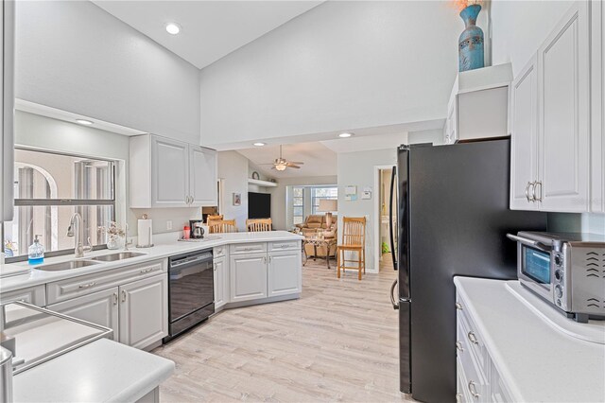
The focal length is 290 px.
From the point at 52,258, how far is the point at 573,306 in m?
3.47

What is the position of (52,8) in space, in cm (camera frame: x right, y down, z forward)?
(-198, -153, 232)

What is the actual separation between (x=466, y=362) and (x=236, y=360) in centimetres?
182

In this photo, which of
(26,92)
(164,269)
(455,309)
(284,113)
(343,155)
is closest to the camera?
(455,309)

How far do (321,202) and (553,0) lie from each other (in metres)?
6.46

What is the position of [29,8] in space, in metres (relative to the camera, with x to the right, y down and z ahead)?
(-2.04, -1.44, 2.18)

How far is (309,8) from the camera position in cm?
326

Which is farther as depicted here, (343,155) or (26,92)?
(343,155)

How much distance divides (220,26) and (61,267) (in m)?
2.81

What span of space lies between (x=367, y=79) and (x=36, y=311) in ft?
9.92

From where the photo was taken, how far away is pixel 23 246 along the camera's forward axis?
7.96ft

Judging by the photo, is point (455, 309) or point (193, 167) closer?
point (455, 309)

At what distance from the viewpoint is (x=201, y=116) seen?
3.83 m

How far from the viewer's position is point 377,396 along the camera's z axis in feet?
6.74

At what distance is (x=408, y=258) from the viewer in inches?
78.1

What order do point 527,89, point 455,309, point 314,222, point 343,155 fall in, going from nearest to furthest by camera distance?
point 527,89, point 455,309, point 343,155, point 314,222

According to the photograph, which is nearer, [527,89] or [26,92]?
[527,89]

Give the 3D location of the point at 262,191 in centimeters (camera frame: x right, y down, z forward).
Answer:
(-152, -38, 1107)

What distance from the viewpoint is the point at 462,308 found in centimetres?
159

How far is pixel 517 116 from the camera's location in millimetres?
1615

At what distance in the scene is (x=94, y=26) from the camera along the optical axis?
2.64m

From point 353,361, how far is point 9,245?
2960mm

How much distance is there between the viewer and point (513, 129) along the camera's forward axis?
1.68 meters
